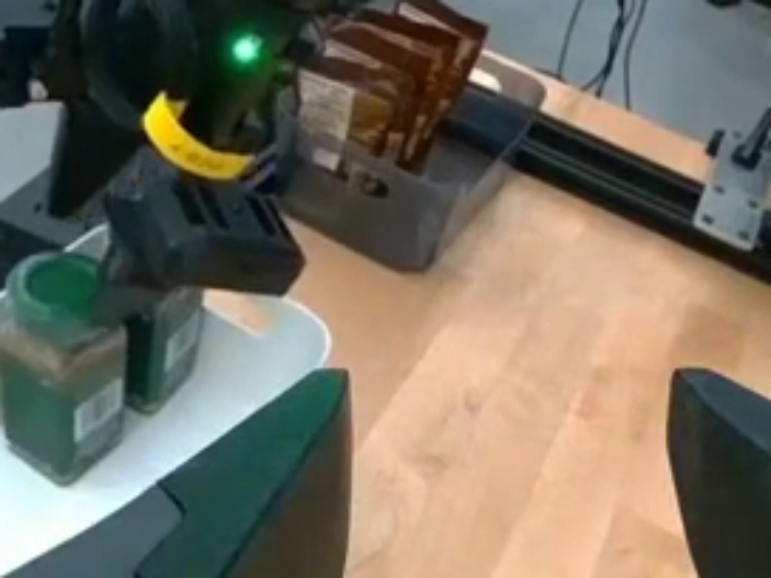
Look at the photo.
A tool is carried from the green-lidded jar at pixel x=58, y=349 straight over to the brown packet at pixel x=423, y=9. Does it head right or left in the picture? Return JSON.
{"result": "right"}
To slide the green-lidded jar toward the brown packet at pixel x=423, y=9, which way should I push it, right or left, from the camera's view? Return JSON.
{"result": "right"}
Under the convention that brightness falls off with distance from the lens in a depth image, which object shows up more dimly, the brown packet at pixel x=423, y=9 or the green-lidded jar? Return JSON.
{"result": "the brown packet"}
Would a line sliding down from the top of the photo reach the green-lidded jar before the brown packet at pixel x=423, y=9? Return JSON.
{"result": "no"}
